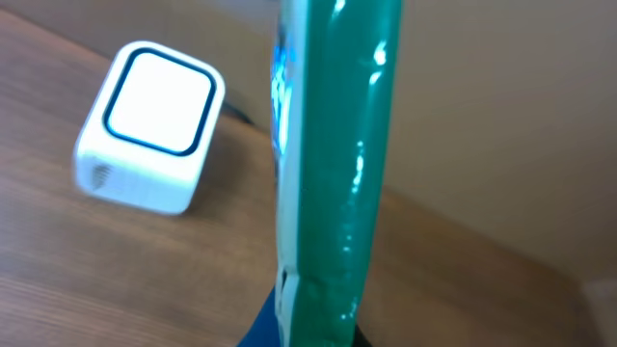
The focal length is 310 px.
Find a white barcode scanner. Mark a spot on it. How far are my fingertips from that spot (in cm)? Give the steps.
Where the fingertips would meet: at (304, 287), depth ≈ 9.5 cm
White barcode scanner: at (145, 139), depth ≈ 24.7 cm
Ahead = object depth - fingertip depth = 24.7 - 9.5 = 15.2 cm
Right of the fingertips ≈ -12.7 cm
Down from the fingertips ≈ -6.1 cm
Total distance = sqrt(ahead^2 + right^2 + down^2) = sqrt(15.2^2 + (-12.7)^2 + (-6.1)^2) = 20.7 cm
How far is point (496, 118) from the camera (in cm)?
33.7
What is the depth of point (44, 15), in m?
0.319
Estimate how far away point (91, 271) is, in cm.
24.1
